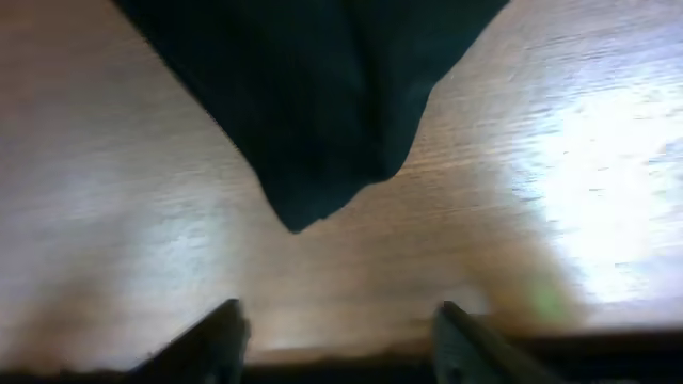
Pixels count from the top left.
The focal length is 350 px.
depth from camera for the black garment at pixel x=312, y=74
I need it in meters. About 0.129 metres.
How far to the side of the end effector does the black garment lie in meters? Left 0.010 metres.
In the gripper's camera frame: up or down to point at the black garment? Up.
